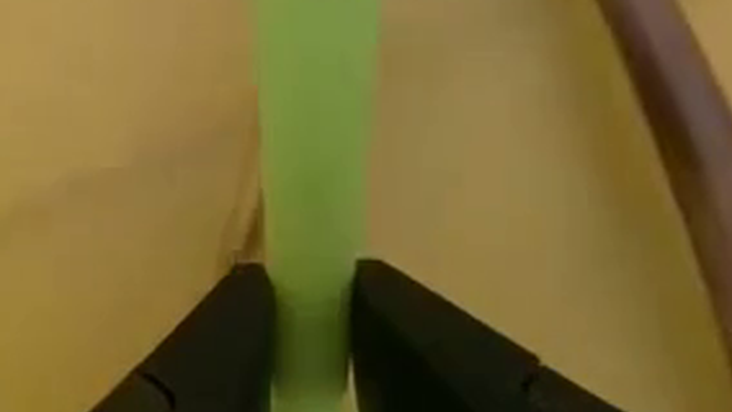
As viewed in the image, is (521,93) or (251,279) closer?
(251,279)

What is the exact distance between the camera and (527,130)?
0.139 m

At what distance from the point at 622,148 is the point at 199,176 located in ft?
0.226

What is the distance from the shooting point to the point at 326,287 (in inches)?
4.09

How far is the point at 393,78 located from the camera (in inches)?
5.37

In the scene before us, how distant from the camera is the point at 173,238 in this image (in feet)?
0.430

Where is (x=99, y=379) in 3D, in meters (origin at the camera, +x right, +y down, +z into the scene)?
(-0.043, 0.028, 0.130)

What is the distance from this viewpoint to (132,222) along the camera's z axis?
12.9cm

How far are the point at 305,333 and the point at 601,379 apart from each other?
6.1 cm

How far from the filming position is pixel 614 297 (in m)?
0.144

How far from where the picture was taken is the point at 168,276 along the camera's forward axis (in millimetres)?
131

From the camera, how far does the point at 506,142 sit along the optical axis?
0.452ft

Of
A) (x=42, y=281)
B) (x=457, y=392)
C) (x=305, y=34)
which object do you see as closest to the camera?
(x=457, y=392)

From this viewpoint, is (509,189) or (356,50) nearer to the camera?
(356,50)

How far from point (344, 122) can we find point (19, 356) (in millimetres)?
69

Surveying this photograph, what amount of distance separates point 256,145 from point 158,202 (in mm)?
18

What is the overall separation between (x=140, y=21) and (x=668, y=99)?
0.082 m

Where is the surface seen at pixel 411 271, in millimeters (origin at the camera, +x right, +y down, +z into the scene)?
(7, 10, 139)

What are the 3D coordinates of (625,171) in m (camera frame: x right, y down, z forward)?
(0.041, -0.006, 0.144)

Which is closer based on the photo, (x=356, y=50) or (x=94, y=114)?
(x=356, y=50)

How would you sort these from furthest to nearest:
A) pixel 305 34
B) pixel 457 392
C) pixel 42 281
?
1. pixel 42 281
2. pixel 305 34
3. pixel 457 392

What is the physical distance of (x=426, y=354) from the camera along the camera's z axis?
0.081 metres

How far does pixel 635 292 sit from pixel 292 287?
2.63 inches
